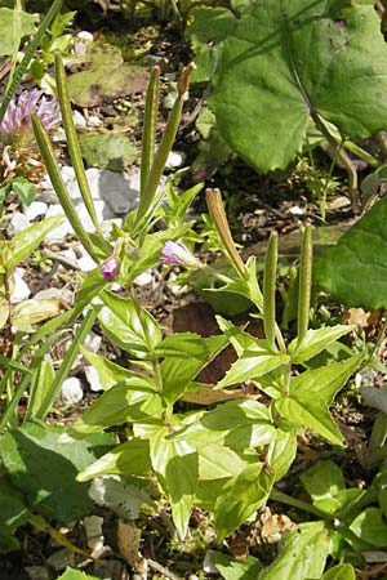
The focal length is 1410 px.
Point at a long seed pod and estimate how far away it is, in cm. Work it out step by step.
Pixel: (74, 141)
Edges: (56, 53), (101, 235)
Apparent span = √((101 - 56)² + (235 - 53)²) = 187 px
Physical span ≈ 4.6 cm
Distance = focal length · physical span / apparent span = 1410 · 4.6 / 187 = 34.7 cm
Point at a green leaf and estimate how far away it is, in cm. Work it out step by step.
Pixel: (176, 474)
Edges: (165, 428), (185, 535)
Apparent span = √((185 - 165)² + (535 - 428)²) = 109 px
Physical span ≈ 3.0 cm
Distance = focal length · physical span / apparent span = 1410 · 3.0 / 109 = 38.8 cm
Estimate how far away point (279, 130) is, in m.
0.48
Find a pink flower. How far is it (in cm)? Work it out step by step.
Pixel: (178, 255)
Edges: (163, 249), (201, 264)
Apparent span = √((201 - 163)² + (264 - 249)²) = 41 px
Physical span ≈ 1.1 cm
Distance = focal length · physical span / apparent span = 1410 · 1.1 / 41 = 37.8 cm
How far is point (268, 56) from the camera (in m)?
0.50
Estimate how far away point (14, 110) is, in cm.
41.2
